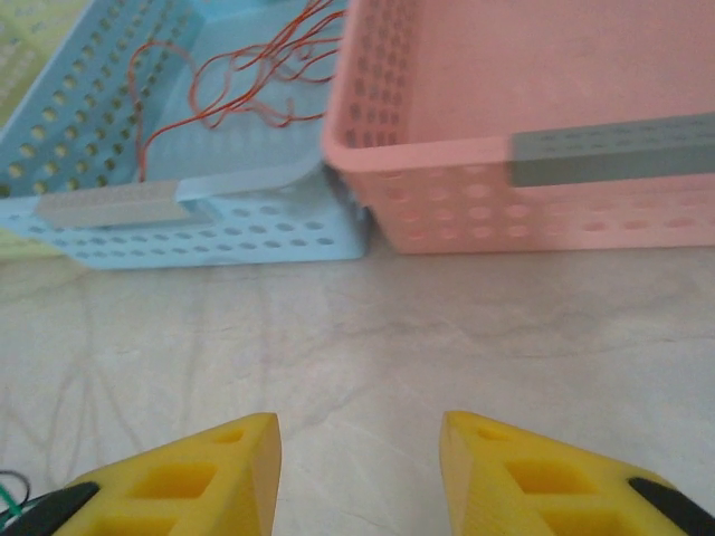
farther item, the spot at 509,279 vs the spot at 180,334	spot at 180,334
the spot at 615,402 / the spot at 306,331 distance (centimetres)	14
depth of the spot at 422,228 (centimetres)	19
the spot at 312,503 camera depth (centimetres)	18
